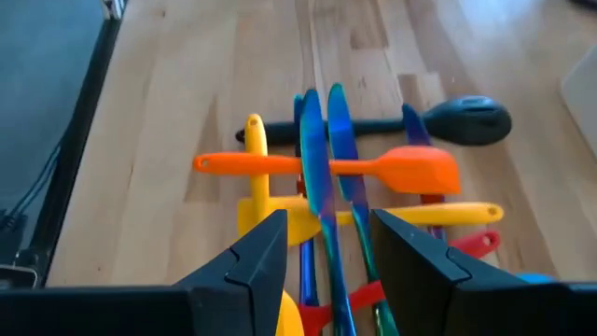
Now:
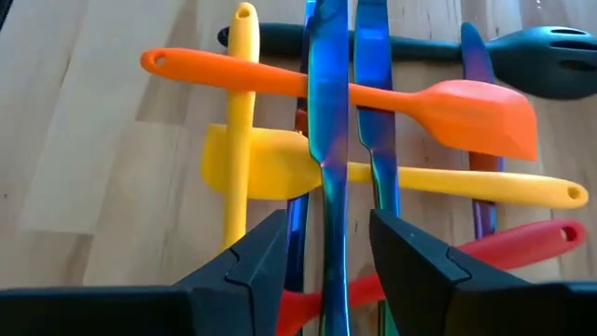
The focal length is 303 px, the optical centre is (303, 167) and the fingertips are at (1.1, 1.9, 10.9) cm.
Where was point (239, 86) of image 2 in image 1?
[257, 171]
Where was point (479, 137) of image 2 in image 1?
[420, 183]
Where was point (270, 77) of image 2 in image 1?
[277, 163]
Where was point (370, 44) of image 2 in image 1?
[339, 131]
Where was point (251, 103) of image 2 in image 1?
[266, 181]
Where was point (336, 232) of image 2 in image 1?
[335, 261]
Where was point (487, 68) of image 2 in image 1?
[423, 133]
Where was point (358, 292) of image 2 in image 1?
[356, 301]
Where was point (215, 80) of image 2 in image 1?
[242, 170]
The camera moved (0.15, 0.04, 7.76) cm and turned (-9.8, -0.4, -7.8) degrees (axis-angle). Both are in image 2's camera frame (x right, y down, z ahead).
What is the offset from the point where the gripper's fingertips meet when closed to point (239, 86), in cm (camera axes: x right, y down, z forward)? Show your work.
Match in image 1: (257, 171)
Lens distortion: small
With the camera's turn undone = (257, 171) rotated by (9.8, 0.4, 7.8) degrees = (262, 113)
Disparity in y = 113 - 86 = 27 px
Pixels from centre = 113 - 167 = -54 px
Depth = (focal length * move down - pixels from centre * move ahead) / disparity = (303 * 0.04 - (-54) * 7.76) / 27 = (12.12 - (-419.04)) / 27 = 431.16 / 27 = 16.0 cm
Right of the camera = (x - centre x) * depth / focal length = (239 - 303) * 16.0 / 303 = -3.4 cm
Down from the camera = (y - centre y) * depth / focal length = (86 - 167) * 16.0 / 303 = -4.3 cm
Offset = (right, down, depth) - fingertips = (-3.4, -4.3, 16.0) - (1.1, 1.9, 10.9) = (-4.5, -6.2, 5.1) cm
Between the fingers? no
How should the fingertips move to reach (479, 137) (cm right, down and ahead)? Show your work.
Match in image 1: (420, 183)
Lens distortion: small
With the camera's turn undone = (420, 183) rotated by (9.8, 0.4, 7.8) degrees = (423, 147)
Disparity in x = 423 - 479 = -56 px
Pixels from centre = 423 - 303 = 120 px
Depth = (focal length * move right - pixels from centre * move ahead) / disparity = (303 * 0.15 - 120 * 7.76) / (-56) = (45.45 - 931.2) / (-56) = -885.75 / (-56) = 15.8 cm
Right of the camera = (x - centre x) * depth / focal length = (479 - 303) * 15.8 / 303 = 9.2 cm
Down from the camera = (y - centre y) * depth / focal length = (137 - 167) * 15.8 / 303 = -1.6 cm
Offset = (right, down, depth) - fingertips = (9.2, -1.6, 15.8) - (1.1, 1.9, 10.9) = (8.1, -3.5, 4.9) cm
Between the fingers? no
